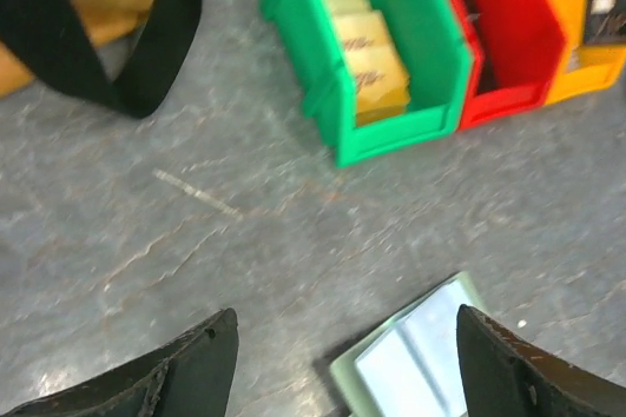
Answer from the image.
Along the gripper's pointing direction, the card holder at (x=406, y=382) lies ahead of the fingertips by seventy-eight millimetres.
